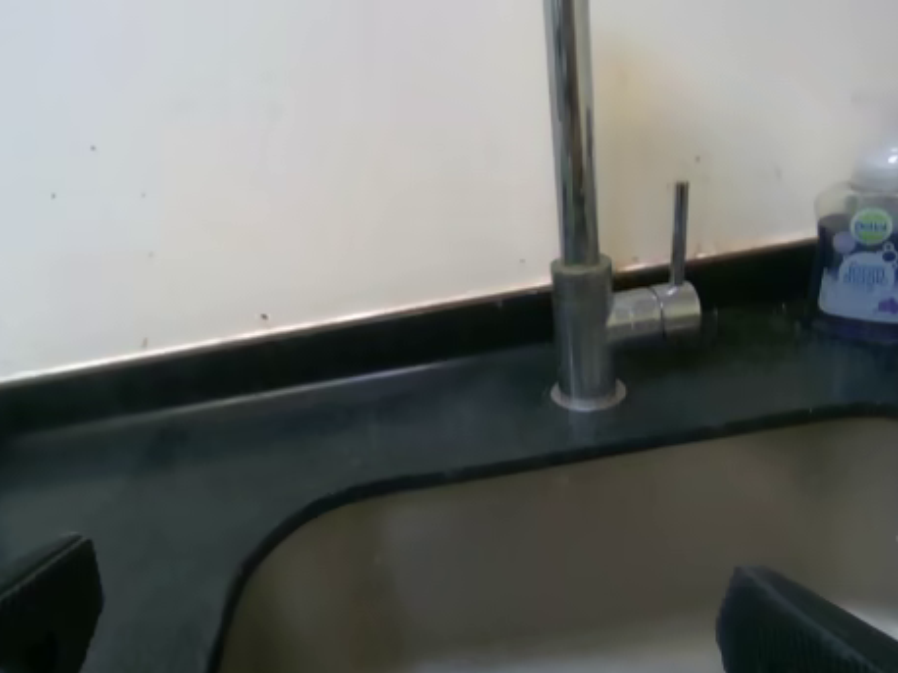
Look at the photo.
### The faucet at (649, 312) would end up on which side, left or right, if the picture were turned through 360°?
right

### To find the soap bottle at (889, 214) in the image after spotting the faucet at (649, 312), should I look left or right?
right

